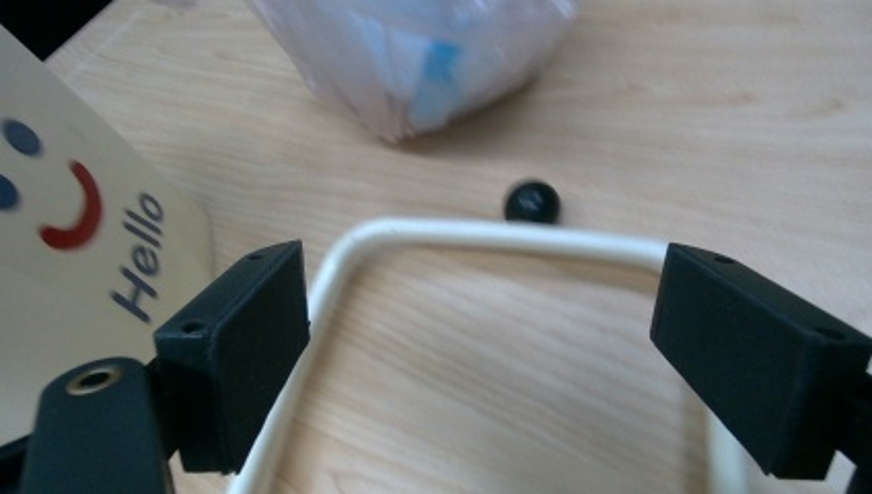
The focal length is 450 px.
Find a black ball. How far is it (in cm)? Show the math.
Pixel: (531, 206)
Endpoints: (504, 202), (558, 202)
Apparent span = 558 − 504 = 54 px
True span ≈ 2.2 cm
Depth = focal length × true span / apparent span = 450 × 2.2 / 54 = 18.3 cm
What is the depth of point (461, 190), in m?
0.23
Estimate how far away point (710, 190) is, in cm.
19.0
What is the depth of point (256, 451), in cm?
18.7
